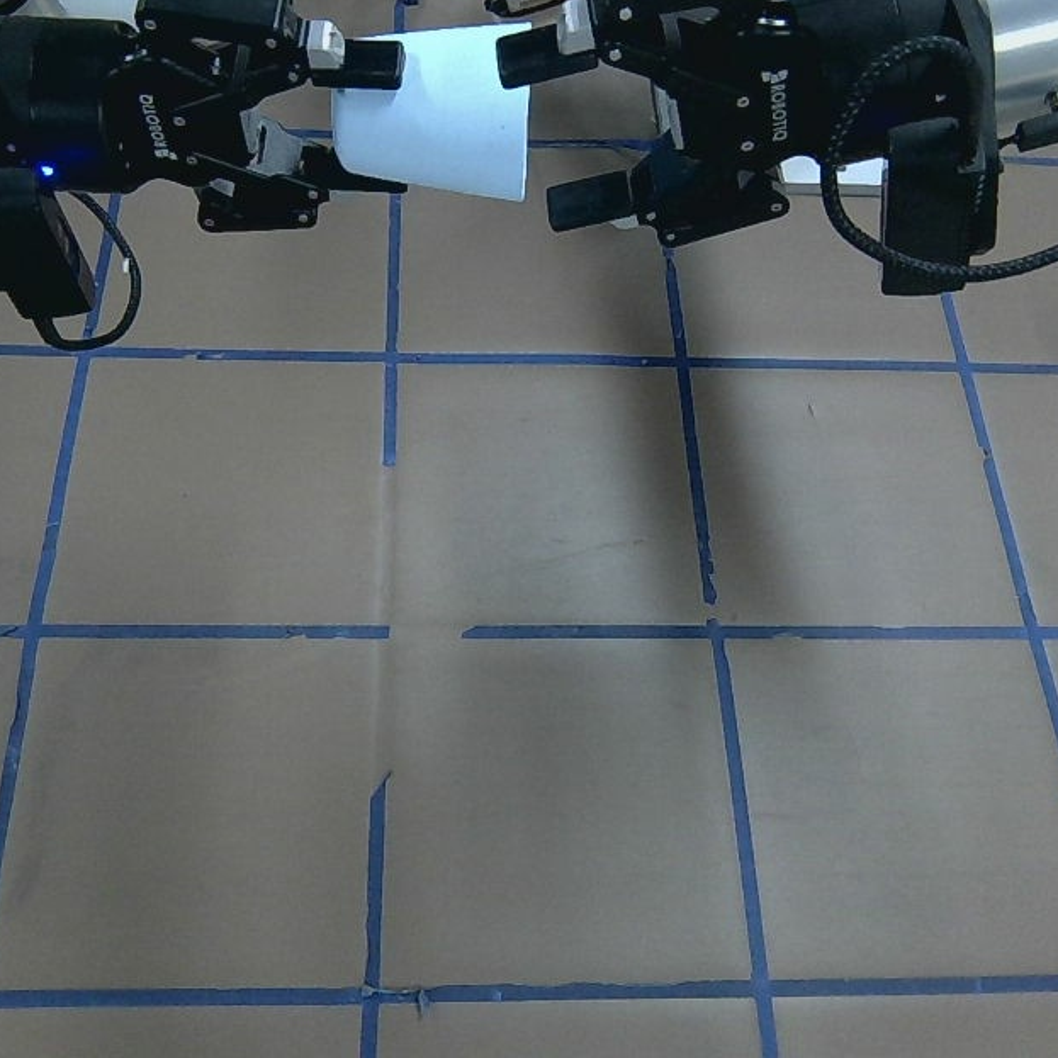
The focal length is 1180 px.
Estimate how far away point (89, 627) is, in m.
0.841
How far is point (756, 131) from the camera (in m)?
0.479
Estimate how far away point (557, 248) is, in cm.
103.5
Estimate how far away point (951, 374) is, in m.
0.988
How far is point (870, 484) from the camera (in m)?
0.933
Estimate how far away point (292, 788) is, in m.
0.796
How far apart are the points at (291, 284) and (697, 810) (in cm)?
53.1
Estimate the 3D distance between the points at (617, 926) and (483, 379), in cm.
42.2
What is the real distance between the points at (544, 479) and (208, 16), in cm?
50.8
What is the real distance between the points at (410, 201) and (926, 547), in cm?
52.1
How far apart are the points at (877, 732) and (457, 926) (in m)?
0.320
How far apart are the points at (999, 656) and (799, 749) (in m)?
0.172
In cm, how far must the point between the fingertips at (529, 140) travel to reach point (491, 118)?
1.9
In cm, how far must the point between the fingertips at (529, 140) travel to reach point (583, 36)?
6.4
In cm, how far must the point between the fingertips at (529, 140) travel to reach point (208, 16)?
13.8
